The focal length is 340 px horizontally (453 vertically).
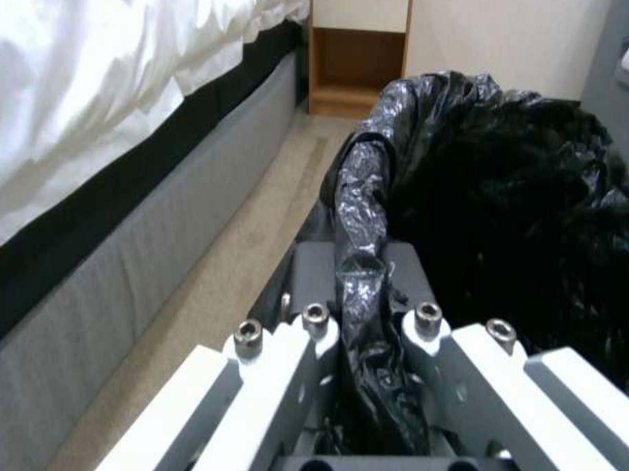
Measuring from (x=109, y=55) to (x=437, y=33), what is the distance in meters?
1.536

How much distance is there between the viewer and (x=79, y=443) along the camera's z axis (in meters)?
0.498

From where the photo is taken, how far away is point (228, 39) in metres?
0.683

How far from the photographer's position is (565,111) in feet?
0.586

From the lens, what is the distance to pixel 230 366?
82 mm

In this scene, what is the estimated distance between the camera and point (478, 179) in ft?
0.643

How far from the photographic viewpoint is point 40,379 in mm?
427

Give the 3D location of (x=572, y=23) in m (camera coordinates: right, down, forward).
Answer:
(1.133, -0.699, 1.445)

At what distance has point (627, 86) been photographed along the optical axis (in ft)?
3.921

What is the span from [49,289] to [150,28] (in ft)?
0.975

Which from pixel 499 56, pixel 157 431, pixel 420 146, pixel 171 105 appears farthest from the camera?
pixel 499 56

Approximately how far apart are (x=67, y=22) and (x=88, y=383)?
1.278 feet

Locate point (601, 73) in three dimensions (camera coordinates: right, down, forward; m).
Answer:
(1.187, -0.503, 1.360)

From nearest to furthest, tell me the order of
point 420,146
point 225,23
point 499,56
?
point 420,146 < point 225,23 < point 499,56

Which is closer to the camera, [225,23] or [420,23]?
[225,23]

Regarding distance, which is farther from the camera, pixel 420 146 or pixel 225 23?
pixel 225 23

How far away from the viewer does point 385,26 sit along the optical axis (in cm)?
130.6

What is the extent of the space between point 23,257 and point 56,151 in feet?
0.342

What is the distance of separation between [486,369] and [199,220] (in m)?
0.741

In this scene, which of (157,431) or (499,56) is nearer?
(157,431)

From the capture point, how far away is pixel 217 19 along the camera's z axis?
2.062ft

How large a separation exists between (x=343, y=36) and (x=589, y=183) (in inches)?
62.65

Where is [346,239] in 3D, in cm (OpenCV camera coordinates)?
(1.1, 0.1, 11.1)
